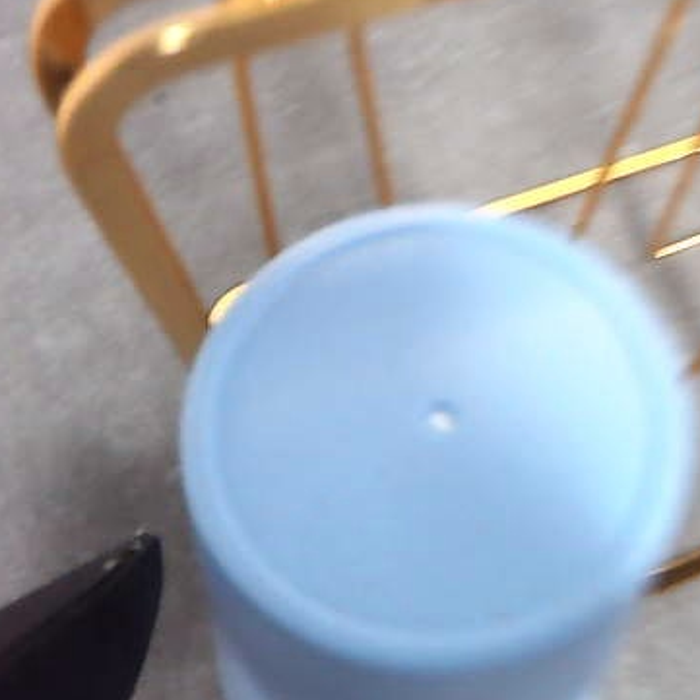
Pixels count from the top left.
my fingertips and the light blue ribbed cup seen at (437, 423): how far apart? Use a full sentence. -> The gap from the gripper tips to the light blue ribbed cup seen at (437, 423) is around 4.2 cm.
